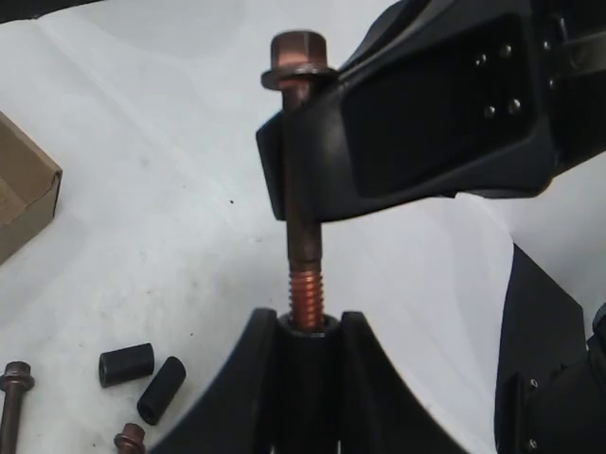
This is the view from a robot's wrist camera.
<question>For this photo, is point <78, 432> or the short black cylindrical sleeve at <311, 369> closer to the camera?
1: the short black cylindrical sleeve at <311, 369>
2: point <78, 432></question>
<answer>1</answer>
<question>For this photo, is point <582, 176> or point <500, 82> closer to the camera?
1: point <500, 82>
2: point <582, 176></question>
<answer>1</answer>
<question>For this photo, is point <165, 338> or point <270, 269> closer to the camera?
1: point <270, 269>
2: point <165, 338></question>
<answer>2</answer>
